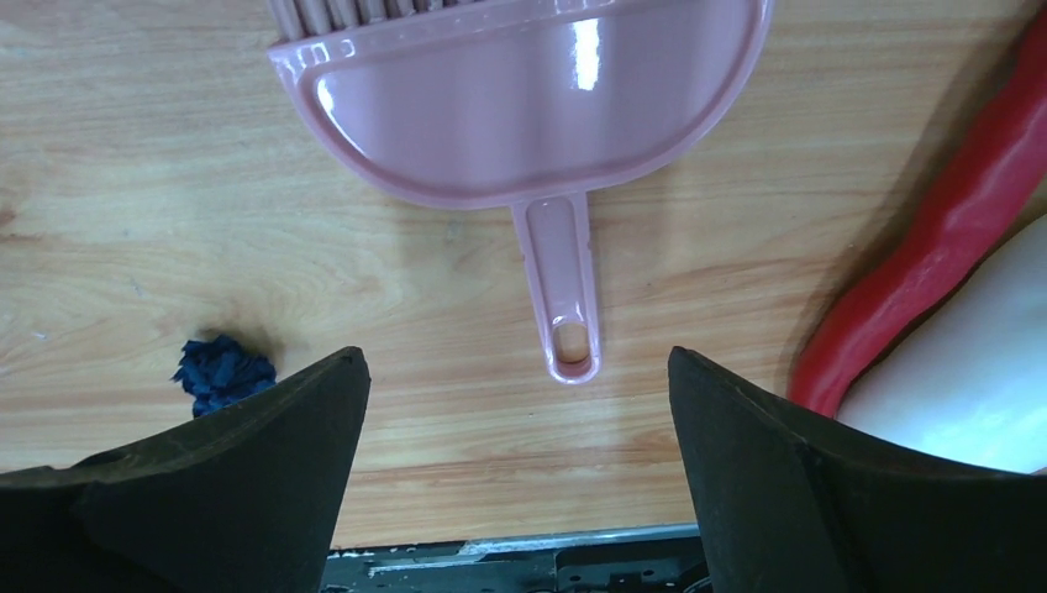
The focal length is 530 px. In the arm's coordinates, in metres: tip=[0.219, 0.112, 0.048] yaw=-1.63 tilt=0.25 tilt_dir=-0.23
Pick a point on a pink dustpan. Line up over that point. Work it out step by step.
Pink dustpan: at (514, 104)
Spot straight below the gripper: (496, 281)
Offset right in the image: about 0.006 m
Offset up in the image: about 0.059 m
Image right, in the arm's axes = (cos(yaw), sin(yaw)) = (cos(-1.63), sin(-1.63)) = (-0.059, -0.998)
Image up, in the arm's axes = (-sin(yaw), cos(yaw)) = (0.998, -0.059)
Move = offset right * image right + offset up * image up = 0.006 * (-0.059, -0.998) + 0.059 * (0.998, -0.059) = (0.059, -0.009) m
Target = tip + move = (0.219, 0.112) + (0.059, -0.009) = (0.278, 0.103) m
Length of the move = sqrt(0.059^2 + (-0.009)^2) = 0.060 m
Lined up before moving (within 0.02 m)? 0.060 >= 0.02, so no
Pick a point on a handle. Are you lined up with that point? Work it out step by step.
Handle: at (551, 219)
Spot straight below the gripper: (496, 281)
Offset right in the image: about 0.018 m
Offset up in the image: about 0.023 m
Image right, in the arm's axes = (cos(yaw), sin(yaw)) = (cos(-1.63), sin(-1.63)) = (-0.059, -0.998)
Image up, in the arm's axes = (-sin(yaw), cos(yaw)) = (0.998, -0.059)
Move = offset right * image right + offset up * image up = 0.018 * (-0.059, -0.998) + 0.023 * (0.998, -0.059) = (0.022, -0.019) m
Target = tip + move = (0.219, 0.112) + (0.022, -0.019) = (0.241, 0.093) m
Length of the move = sqrt(0.022^2 + (-0.019)^2) = 0.029 m
Lined up (within 0.02 m)? 0.029 >= 0.02, so no
